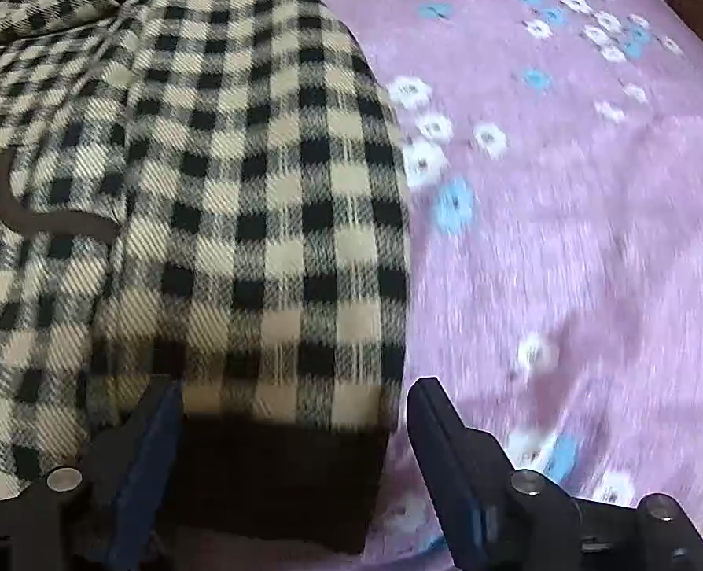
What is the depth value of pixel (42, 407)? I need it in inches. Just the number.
5.4
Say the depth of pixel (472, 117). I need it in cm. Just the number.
22.2
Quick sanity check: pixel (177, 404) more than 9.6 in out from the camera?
no
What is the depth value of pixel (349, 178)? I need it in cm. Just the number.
17.7
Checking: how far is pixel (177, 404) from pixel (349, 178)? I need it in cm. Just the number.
10.8
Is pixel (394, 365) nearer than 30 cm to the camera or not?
yes
